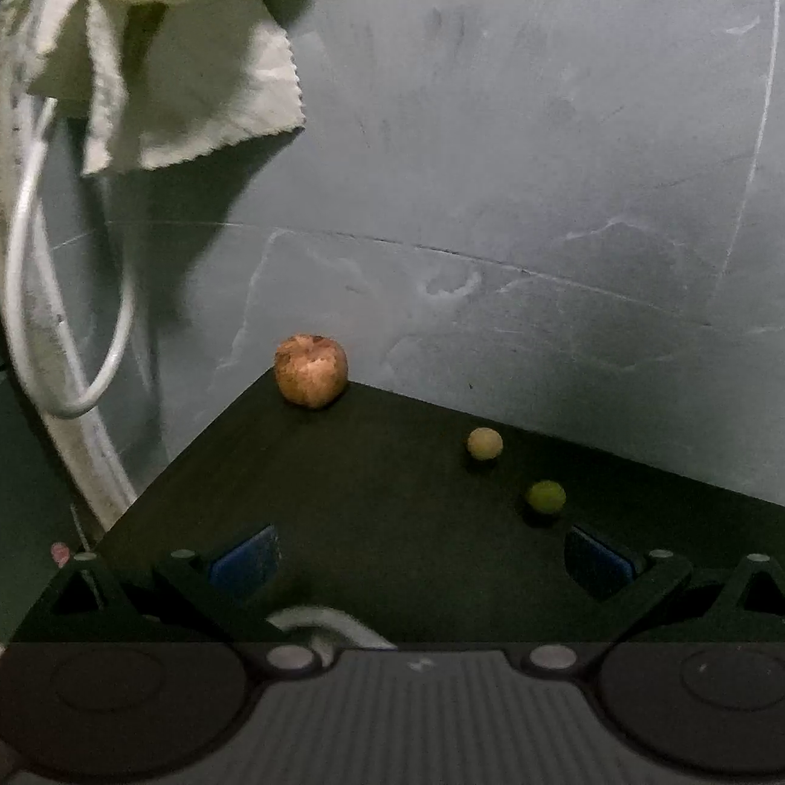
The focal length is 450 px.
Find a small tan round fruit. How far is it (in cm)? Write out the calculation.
Position in the image: (485, 443)
Endpoints: (465, 444), (503, 444)
Size in pixels = 503 - 465 = 38 px
True size ≈ 2.9 cm
Depth = focal length × true size / size in pixels = 450 × 2.9 / 38 = 34.3 cm
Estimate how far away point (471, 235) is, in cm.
31.1
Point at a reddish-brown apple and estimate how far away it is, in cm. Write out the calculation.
Position in the image: (310, 379)
Endpoints: (274, 372), (348, 372)
Size in pixels = 348 - 274 = 74 px
True size ≈ 6.3 cm
Depth = focal length × true size / size in pixels = 450 × 6.3 / 74 = 38.3 cm
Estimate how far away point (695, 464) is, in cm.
36.0
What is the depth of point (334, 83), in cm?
26.1
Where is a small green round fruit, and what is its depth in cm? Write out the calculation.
Position in the image: (547, 498)
Endpoints: (533, 510), (560, 484)
Size in pixels = √((560 - 533)² + (510 - 484)²) = 37 px
True size ≈ 2.7 cm
Depth = focal length × true size / size in pixels = 450 × 2.7 / 37 = 32.8 cm
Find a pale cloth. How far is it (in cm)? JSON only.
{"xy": [175, 89], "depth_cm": 22.6}
